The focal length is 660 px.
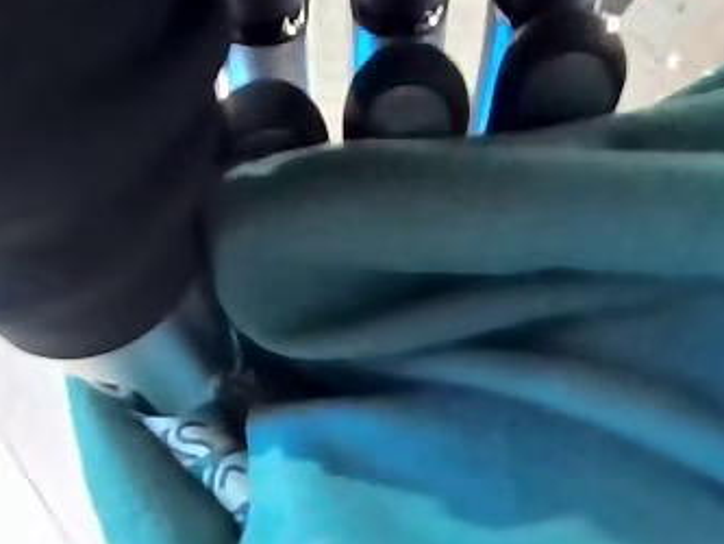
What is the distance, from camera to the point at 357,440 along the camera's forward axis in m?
0.086

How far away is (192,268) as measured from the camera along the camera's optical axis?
77 mm

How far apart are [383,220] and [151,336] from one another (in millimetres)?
31

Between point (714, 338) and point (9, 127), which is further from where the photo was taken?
point (714, 338)

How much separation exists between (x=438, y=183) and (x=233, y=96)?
4.7cm

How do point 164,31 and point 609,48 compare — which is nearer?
point 164,31

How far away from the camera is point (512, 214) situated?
0.079 meters

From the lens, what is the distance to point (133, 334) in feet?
0.253

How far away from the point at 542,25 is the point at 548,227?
0.101 ft

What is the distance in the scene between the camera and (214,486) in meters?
0.093

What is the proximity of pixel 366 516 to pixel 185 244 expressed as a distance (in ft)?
0.135

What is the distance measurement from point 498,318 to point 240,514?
46mm

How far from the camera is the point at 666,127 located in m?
0.088

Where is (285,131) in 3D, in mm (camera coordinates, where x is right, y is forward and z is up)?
(-13, 109, 23)

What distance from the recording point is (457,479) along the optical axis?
86 mm

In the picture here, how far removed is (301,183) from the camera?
79 millimetres

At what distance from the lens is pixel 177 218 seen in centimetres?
7.0

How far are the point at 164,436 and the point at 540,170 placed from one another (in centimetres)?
6.2

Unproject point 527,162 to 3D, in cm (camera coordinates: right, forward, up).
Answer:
(2.0, 8.0, 1.3)

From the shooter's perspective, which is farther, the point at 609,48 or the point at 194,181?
the point at 609,48

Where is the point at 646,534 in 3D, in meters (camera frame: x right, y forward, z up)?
(0.036, 0.084, -0.033)
